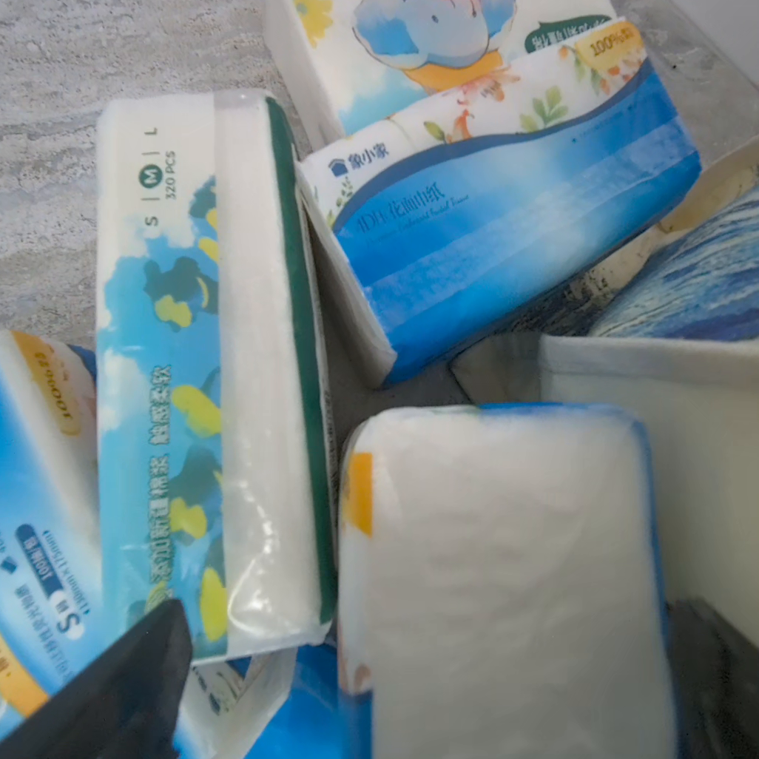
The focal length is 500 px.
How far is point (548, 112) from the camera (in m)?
0.169
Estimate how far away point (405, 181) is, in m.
0.154
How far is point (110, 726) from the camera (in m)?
0.071
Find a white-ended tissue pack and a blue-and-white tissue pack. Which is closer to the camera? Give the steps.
White-ended tissue pack: at (504, 667), depth ≈ 9.2 cm
Blue-and-white tissue pack: at (499, 183), depth ≈ 16.1 cm
Depths: 9.2 < 16.1
Closer to the camera: white-ended tissue pack
